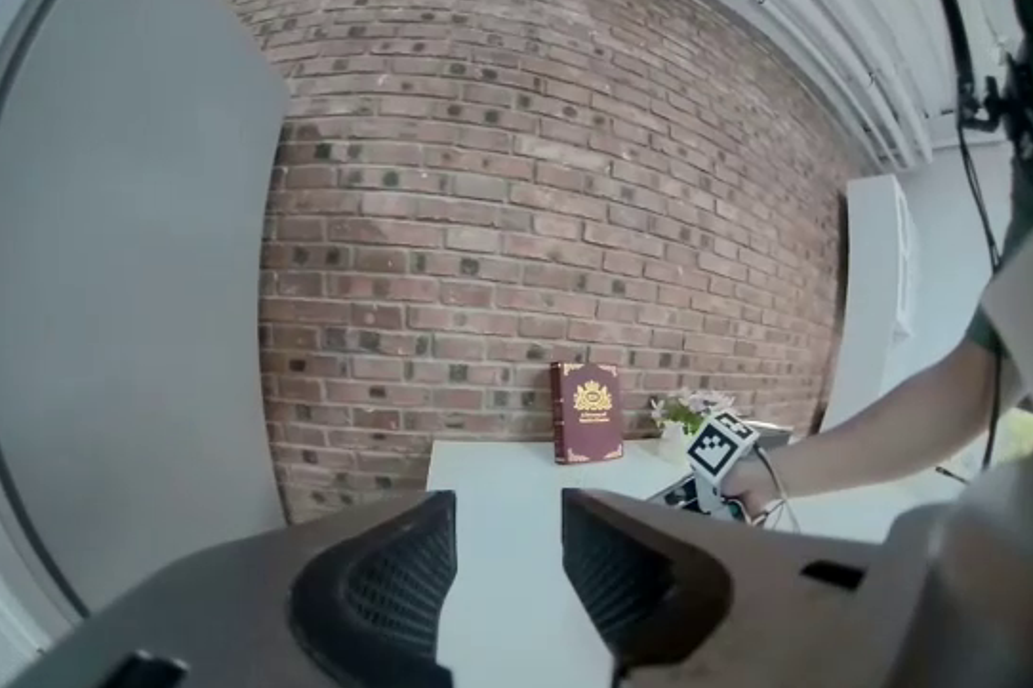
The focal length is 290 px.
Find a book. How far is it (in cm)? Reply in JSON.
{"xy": [587, 418], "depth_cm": 60.2}
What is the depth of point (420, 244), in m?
0.572
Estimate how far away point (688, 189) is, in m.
0.662
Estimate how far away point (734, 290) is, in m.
0.744
